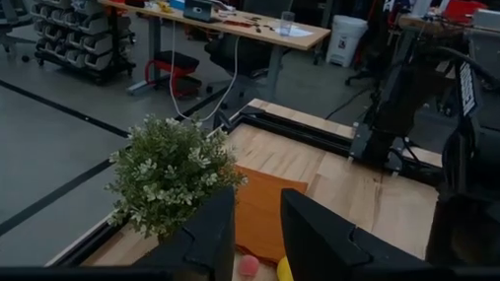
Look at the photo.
forward reach from the fingertips to the peach-pink ball: 30.4 cm
Euclidean distance to the bushy green plant from fingertips: 30.6 cm
